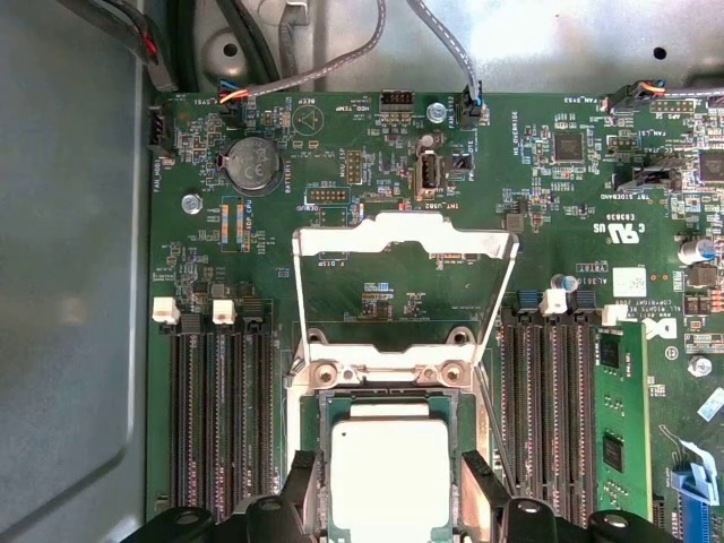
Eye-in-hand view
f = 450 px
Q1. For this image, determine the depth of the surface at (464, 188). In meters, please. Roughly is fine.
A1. 0.17 m

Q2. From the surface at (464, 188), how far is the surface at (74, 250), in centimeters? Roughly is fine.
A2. 13 cm

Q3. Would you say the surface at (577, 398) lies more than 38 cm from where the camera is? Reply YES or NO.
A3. NO

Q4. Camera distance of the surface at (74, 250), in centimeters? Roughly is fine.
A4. 13 cm

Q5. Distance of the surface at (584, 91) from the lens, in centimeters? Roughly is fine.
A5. 19 cm

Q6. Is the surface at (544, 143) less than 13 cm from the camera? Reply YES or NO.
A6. NO

